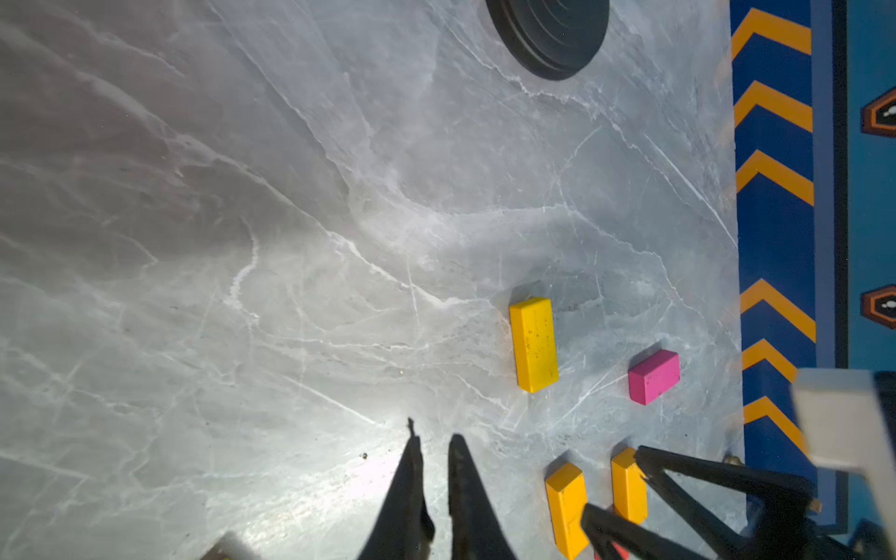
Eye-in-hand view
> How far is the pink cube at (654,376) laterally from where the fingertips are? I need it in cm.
20.7 cm right
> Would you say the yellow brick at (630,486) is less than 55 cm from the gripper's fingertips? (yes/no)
yes
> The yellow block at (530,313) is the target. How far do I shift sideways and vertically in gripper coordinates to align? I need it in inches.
2.6 in right, 1.4 in down
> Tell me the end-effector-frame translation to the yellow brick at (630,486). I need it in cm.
17.7 cm right, 20.6 cm down, 11.4 cm forward
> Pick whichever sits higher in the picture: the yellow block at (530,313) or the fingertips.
the yellow block at (530,313)
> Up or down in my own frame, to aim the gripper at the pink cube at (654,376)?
down
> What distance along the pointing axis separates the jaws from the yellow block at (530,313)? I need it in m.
about 0.125 m
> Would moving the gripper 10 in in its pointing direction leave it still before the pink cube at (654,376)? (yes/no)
no
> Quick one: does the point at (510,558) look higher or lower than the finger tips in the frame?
lower
